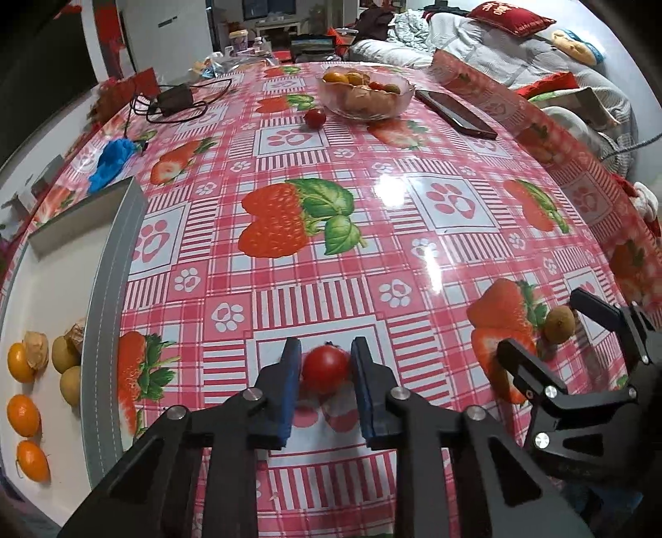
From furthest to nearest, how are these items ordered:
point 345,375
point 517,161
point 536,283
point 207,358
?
point 517,161 > point 536,283 > point 207,358 > point 345,375

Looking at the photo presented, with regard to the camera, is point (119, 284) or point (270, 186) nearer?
point (119, 284)

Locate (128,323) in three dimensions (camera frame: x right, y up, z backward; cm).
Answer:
(-13.4, -2.8, -13.3)

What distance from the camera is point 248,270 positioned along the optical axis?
15.2cm

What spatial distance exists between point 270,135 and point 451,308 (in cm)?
24.6

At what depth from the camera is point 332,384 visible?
99 mm

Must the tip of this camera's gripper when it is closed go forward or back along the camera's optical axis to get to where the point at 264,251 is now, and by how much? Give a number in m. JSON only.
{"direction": "forward", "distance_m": 0.029}

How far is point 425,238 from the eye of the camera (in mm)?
164

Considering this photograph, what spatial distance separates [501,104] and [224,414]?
1.854 feet

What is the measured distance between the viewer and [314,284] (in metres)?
0.147

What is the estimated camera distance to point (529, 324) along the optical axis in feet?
0.426

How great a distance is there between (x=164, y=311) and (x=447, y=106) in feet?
1.466

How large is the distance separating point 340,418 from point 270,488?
5.1 centimetres

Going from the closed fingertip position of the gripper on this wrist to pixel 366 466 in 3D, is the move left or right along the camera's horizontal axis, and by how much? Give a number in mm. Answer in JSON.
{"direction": "right", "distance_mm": 20}

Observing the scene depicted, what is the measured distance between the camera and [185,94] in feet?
1.037

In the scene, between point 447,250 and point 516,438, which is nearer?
point 516,438

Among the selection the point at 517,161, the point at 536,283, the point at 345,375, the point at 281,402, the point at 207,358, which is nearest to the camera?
the point at 281,402

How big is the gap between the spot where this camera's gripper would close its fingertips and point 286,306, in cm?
3.2

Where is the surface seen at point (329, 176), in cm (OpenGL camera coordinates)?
(0.4, 8.8, -19.8)

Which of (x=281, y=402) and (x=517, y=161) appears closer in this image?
(x=281, y=402)

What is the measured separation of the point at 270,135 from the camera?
0.793ft

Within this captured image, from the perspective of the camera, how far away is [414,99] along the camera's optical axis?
1.059ft

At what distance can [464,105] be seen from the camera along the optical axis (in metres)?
0.332

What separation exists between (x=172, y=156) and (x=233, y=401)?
0.291 metres

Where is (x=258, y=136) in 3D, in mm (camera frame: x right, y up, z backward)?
(-73, 161, -241)

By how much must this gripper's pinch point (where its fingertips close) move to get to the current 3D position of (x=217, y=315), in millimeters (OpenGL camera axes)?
(-62, 16, -7)

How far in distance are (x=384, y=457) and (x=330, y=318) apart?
79 millimetres
